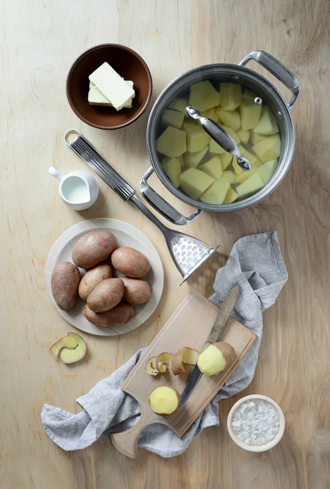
Please tell me the depth of the stainless steel pot as seen from the camera.
1) 1.64 m
2) 0.79 m
3) 0.38 m
4) 0.18 m
Answer: 2)
Please tell me the depth of the white ceramic plate as seen from the camera.
1) 0.93 m
2) 3.91 m
3) 1.91 m
Answer: 1)
Please tell me the depth of the gray linen cloth as seen from the camera.
1) 3.19 m
2) 1.39 m
3) 2.10 m
4) 0.92 m
Answer: 4)
Please tell me the depth of the small white bowl at (265, 444) as seen from the camera.
1) 0.18 m
2) 0.30 m
3) 0.52 m
4) 0.91 m
Answer: 4)
Please tell me the depth of the brown ceramic bowl at (124, 69) as seen from the camera.
1) 0.49 m
2) 0.27 m
3) 0.89 m
4) 0.15 m
Answer: 3)
Please tell me the depth of the knife as seen from the camera.
1) 0.24 m
2) 0.12 m
3) 0.46 m
4) 0.90 m
Answer: 4)
